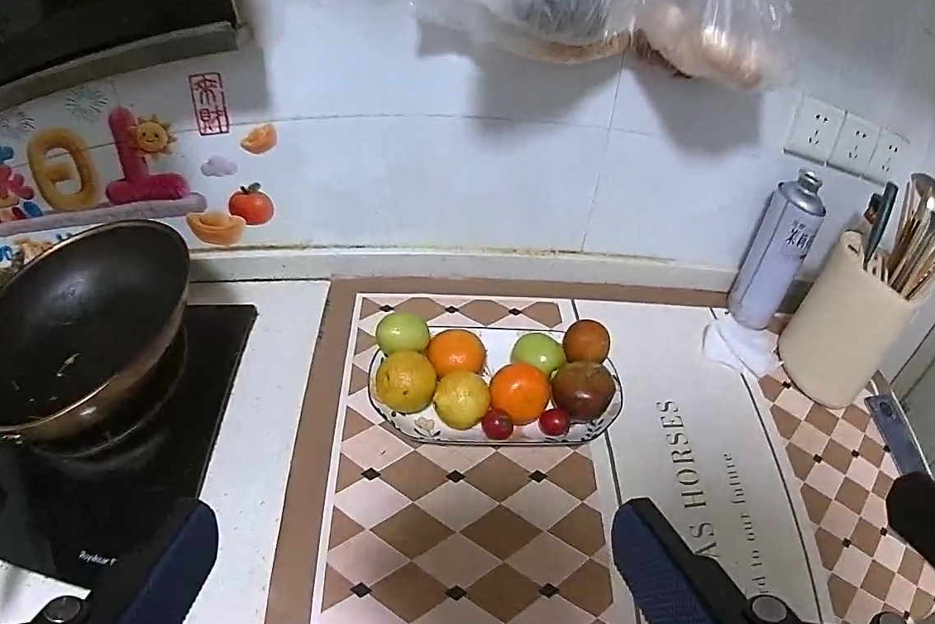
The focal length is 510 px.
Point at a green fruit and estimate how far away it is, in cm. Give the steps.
Position in the image: (534, 348)
Edges: (516, 341), (564, 364)
Size in the image = sqrt((564 - 516)**2 + (364 - 341)**2) = 53 px
Physical size ~ 5.7 cm
Depth = focal length * physical size / size in the image = 510 * 5.7 / 53 = 54.8 cm
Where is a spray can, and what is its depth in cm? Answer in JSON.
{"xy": [791, 218], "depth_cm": 49.6}
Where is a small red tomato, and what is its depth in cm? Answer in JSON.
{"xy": [553, 423], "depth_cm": 48.9}
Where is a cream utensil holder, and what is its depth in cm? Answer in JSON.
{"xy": [837, 337], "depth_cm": 47.4}
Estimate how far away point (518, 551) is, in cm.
43.2
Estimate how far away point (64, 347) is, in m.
0.515
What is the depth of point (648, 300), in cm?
66.1
